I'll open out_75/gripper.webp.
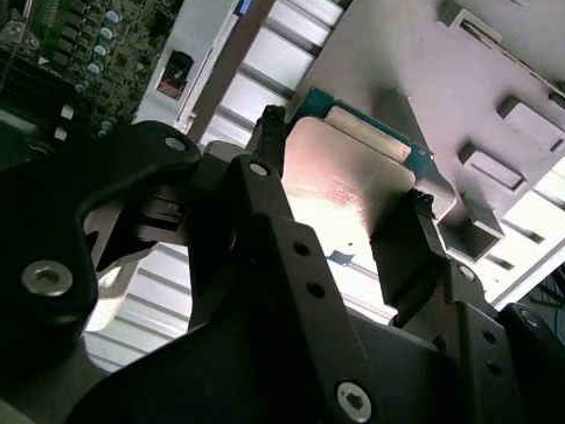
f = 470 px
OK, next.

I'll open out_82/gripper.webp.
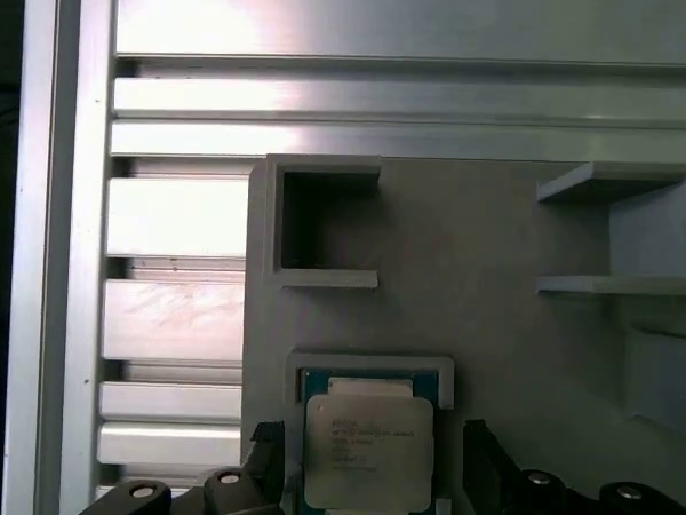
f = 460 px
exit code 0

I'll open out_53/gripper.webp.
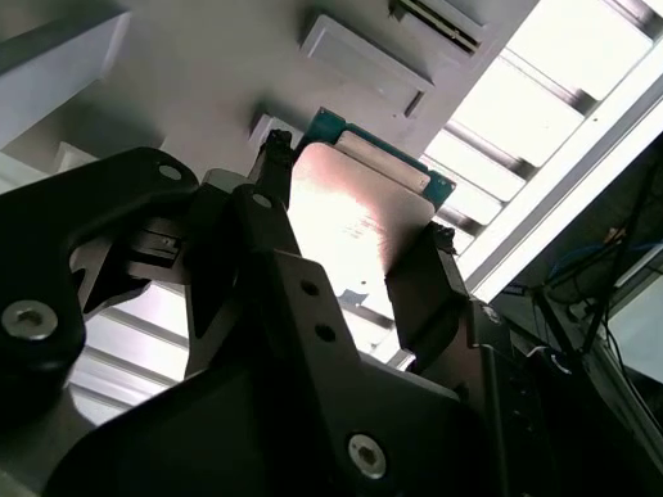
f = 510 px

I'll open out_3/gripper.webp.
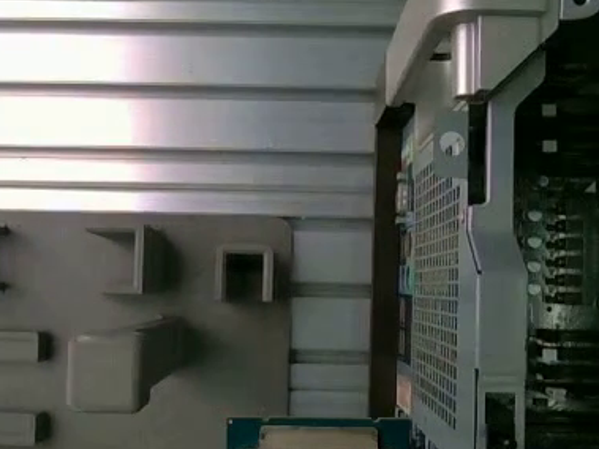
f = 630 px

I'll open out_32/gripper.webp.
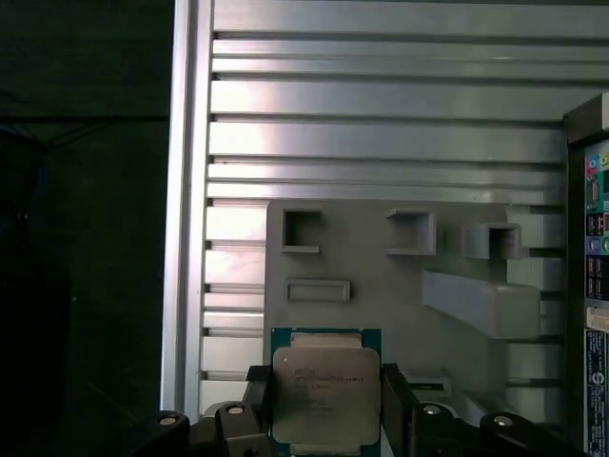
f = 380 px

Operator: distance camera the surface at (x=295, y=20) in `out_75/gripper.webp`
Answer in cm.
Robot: around 33.4 centimetres
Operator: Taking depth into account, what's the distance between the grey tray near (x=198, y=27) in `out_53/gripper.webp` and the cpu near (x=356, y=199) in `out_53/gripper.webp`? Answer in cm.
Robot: around 12.0 centimetres
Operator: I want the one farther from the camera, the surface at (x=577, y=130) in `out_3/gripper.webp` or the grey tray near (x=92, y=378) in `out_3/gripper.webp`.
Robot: the surface at (x=577, y=130) in `out_3/gripper.webp`
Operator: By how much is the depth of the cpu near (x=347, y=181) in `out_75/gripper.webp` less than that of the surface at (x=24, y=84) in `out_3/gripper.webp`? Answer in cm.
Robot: 24.5 centimetres
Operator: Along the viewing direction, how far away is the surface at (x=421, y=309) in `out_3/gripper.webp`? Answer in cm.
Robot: around 30.3 centimetres
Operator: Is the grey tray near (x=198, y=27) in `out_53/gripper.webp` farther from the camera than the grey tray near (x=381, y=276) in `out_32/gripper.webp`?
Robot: nope
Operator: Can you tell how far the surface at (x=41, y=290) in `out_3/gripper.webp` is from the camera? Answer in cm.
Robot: around 36.8 centimetres
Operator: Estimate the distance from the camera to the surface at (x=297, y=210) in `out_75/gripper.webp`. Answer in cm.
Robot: around 14.7 centimetres
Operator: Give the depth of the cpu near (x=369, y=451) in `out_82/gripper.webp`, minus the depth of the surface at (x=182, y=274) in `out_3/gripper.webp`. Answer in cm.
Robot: -22.1 centimetres
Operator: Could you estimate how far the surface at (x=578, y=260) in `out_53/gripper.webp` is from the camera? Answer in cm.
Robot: around 124.0 centimetres
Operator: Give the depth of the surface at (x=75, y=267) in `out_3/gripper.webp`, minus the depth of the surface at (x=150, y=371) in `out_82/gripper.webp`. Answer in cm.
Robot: 19.2 centimetres
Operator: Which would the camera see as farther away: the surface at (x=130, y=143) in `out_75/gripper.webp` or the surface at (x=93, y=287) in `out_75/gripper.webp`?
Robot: the surface at (x=130, y=143) in `out_75/gripper.webp`
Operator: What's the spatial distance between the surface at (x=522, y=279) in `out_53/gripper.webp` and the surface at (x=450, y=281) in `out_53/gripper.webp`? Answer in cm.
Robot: around 131.0 centimetres
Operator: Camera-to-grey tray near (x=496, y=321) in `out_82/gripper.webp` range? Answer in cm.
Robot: around 16.7 centimetres
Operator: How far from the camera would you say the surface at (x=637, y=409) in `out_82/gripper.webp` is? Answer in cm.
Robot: around 16.2 centimetres
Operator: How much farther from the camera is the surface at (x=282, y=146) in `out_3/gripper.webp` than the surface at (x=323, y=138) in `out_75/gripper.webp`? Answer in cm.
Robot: 25.1 centimetres
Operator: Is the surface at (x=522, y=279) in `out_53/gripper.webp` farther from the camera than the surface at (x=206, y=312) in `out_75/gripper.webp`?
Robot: yep
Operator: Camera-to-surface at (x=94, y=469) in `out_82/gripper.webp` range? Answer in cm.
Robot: around 17.6 centimetres
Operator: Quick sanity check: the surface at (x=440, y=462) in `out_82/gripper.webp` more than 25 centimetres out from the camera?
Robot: nope
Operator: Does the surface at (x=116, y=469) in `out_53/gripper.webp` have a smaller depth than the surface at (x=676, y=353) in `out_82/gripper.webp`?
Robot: yep
